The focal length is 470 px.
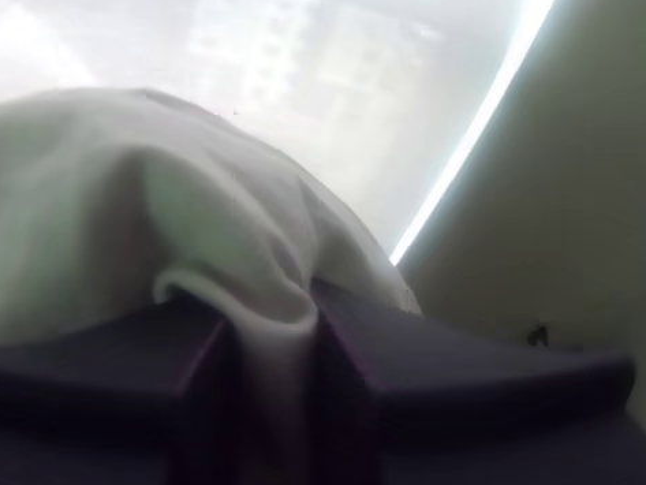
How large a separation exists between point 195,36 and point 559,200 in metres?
0.64

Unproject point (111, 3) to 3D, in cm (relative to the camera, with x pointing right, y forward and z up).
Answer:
(-24.7, 45.7, 27.5)

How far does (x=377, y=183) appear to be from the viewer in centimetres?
69.6

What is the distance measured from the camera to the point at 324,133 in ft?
2.04

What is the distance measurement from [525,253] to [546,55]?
1.338 feet

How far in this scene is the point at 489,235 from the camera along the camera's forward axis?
79.5 cm

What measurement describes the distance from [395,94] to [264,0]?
21.0 cm

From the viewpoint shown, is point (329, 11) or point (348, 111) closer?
point (329, 11)

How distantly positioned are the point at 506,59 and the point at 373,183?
26.6cm

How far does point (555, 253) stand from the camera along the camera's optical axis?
855 mm

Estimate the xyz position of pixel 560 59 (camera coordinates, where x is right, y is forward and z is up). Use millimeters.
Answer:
(337, 555, 237)

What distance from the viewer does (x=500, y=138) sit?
0.65 m

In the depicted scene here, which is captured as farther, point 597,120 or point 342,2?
point 597,120

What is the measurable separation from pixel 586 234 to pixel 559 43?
0.43m

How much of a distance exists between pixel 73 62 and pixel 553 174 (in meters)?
0.74

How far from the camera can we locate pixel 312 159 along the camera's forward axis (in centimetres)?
65.1

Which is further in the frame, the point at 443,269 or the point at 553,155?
the point at 443,269

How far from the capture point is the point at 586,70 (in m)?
0.57

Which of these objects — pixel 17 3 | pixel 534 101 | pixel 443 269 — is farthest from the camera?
pixel 443 269

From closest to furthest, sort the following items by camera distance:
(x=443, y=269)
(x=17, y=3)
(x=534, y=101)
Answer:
(x=17, y=3), (x=534, y=101), (x=443, y=269)

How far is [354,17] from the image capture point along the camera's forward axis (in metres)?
0.50

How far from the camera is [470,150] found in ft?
2.17

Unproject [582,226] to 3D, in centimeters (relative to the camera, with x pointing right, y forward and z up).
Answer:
(49.8, 80.4, 1.3)
